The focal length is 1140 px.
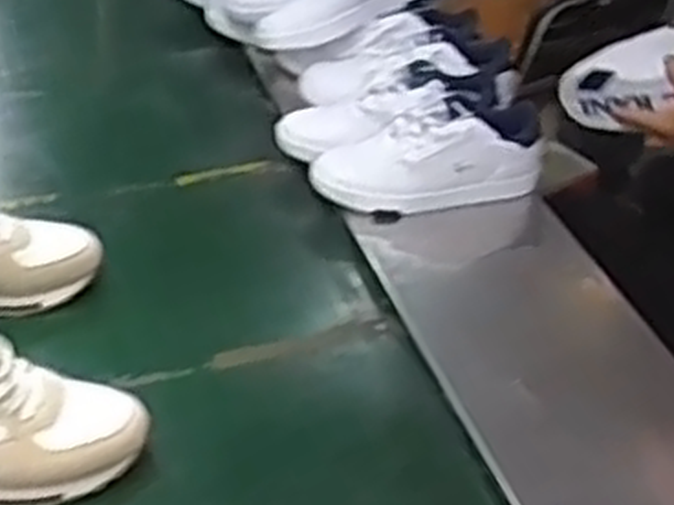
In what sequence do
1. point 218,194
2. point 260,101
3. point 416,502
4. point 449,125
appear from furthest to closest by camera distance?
point 260,101 > point 218,194 > point 449,125 > point 416,502

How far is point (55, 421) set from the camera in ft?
3.074

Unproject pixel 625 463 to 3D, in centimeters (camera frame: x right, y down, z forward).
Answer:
(32.3, 23.7, 128.5)

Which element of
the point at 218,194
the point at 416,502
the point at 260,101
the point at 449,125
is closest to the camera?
the point at 416,502

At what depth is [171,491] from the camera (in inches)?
39.58

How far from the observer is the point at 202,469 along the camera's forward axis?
3.349 feet

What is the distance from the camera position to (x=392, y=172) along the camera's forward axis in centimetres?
126.7

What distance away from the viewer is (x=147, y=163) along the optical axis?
5.791 ft

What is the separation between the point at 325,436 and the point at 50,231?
0.347m

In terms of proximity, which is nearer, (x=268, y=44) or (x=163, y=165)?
(x=268, y=44)

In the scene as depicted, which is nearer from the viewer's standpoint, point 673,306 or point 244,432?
point 244,432

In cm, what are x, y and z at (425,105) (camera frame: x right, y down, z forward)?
(10.1, -16.8, 130.5)

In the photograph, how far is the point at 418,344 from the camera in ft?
3.702

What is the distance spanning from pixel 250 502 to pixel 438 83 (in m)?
0.561

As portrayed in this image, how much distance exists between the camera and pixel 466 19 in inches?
61.44

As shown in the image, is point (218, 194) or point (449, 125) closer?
point (449, 125)

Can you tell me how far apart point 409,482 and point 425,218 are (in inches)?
14.65

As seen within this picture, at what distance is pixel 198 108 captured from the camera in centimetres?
166.8

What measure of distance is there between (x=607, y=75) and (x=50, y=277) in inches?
26.88

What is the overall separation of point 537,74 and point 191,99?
592 mm

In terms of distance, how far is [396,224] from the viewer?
1.282 metres

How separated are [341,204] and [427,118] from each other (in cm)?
13.7

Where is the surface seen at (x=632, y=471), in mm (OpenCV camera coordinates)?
(330, 244, 1278)
